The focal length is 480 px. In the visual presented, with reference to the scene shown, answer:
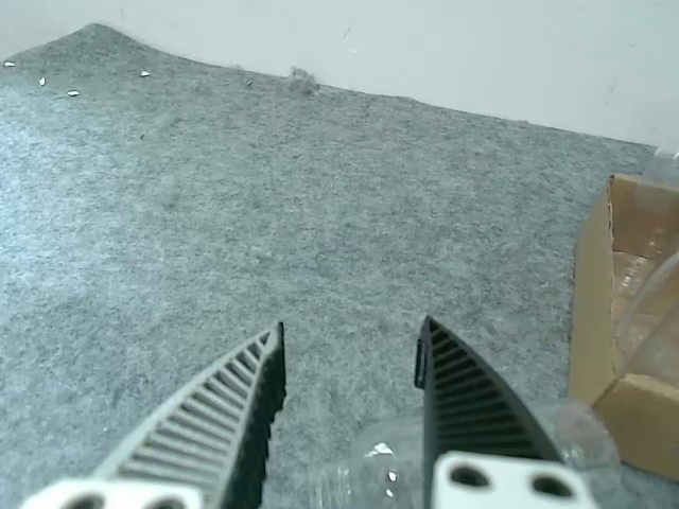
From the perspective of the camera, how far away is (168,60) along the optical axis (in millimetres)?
493

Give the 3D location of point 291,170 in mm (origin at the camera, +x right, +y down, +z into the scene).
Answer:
(-37, -66, 367)

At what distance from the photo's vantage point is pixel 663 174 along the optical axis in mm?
387

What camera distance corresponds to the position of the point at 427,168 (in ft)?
1.241

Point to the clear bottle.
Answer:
(366, 472)

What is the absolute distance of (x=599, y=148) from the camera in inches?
16.18

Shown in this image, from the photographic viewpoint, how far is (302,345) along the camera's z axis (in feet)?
0.824

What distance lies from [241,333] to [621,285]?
228 millimetres

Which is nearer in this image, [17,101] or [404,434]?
[404,434]

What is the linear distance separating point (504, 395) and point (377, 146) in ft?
1.052

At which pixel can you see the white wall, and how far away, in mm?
(477, 52), 415 mm

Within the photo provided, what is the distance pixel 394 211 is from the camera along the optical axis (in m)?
0.337

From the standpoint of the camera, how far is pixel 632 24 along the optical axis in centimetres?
36.8

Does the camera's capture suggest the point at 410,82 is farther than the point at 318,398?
Yes

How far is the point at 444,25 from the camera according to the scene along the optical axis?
0.411 m

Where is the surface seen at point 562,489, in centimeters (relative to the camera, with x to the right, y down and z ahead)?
(3.3, 3.5, 7.2)

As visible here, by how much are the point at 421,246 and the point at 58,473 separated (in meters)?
0.227

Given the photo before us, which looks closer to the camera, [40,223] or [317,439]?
[317,439]

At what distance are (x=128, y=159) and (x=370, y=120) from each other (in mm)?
203
